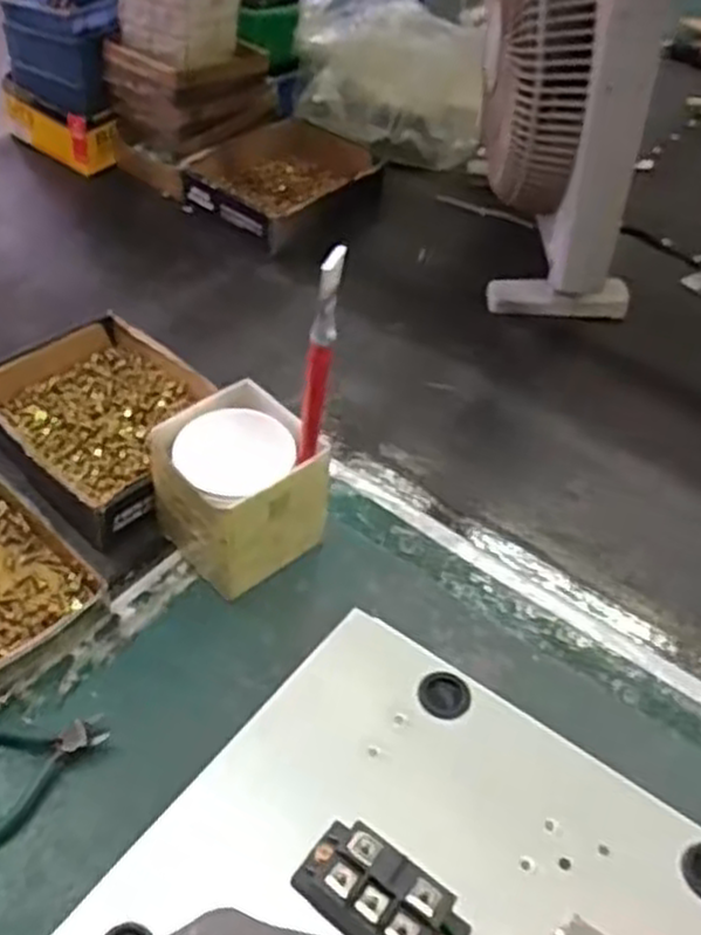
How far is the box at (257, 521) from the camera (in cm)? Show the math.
Edges: (189, 405), (292, 562)
True span ≈ 15.1 cm
Span in the image = √((292 − 189)² + (562 − 405)²) = 188 px
Focal length ≈ 850 px
Distance = focal length × true span / span in the image = 850 × 15.1 / 188 = 68.3 cm
